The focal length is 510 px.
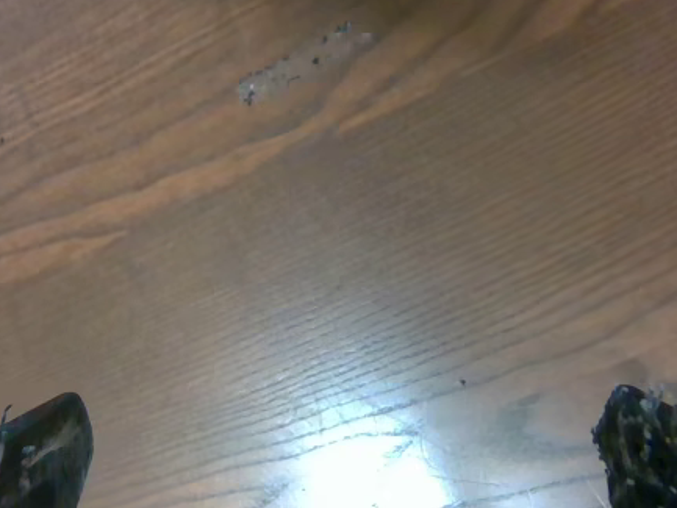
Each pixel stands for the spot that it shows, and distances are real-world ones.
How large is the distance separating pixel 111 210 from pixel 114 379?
0.11 meters

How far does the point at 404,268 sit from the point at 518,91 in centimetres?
11.5

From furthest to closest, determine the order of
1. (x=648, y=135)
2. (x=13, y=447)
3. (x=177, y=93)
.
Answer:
(x=177, y=93) → (x=648, y=135) → (x=13, y=447)

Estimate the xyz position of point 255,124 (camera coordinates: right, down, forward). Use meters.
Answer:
(-0.048, -0.076, 0.297)

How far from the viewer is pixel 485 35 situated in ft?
0.91

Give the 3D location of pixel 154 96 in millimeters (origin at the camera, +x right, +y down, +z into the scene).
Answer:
(-110, -94, 303)

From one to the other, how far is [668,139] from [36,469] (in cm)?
30.9

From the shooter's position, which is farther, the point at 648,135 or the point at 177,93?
the point at 177,93

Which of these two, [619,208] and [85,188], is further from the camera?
[85,188]

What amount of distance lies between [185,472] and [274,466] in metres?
0.06

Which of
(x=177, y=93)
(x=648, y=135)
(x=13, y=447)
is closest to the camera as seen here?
(x=13, y=447)

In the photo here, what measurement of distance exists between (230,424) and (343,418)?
0.233 feet

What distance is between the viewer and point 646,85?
0.883 ft

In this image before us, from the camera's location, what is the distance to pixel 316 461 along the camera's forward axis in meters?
0.31

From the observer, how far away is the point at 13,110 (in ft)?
1.03

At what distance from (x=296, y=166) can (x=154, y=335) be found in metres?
0.14

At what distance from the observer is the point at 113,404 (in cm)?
32.2

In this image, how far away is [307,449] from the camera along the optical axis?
309 millimetres

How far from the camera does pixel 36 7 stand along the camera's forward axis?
1.009 feet

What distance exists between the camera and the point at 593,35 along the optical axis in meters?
0.27

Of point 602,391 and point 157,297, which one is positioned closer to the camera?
point 602,391

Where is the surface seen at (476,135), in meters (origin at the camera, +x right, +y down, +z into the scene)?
(0.076, -0.066, 0.282)

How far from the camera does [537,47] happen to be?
0.901 ft
